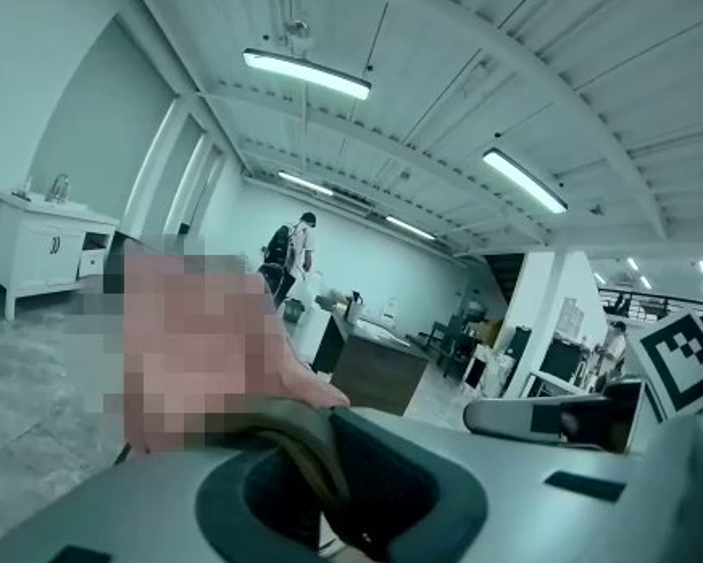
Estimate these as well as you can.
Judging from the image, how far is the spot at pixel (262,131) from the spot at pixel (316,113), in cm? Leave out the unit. 143.7
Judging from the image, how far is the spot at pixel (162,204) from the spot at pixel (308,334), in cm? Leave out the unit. 289.1
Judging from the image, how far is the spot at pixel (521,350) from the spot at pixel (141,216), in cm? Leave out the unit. 569.4
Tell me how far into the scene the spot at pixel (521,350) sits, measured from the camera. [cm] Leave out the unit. 331.6
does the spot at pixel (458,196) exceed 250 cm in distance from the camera yes
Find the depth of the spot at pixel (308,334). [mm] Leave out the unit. 2641
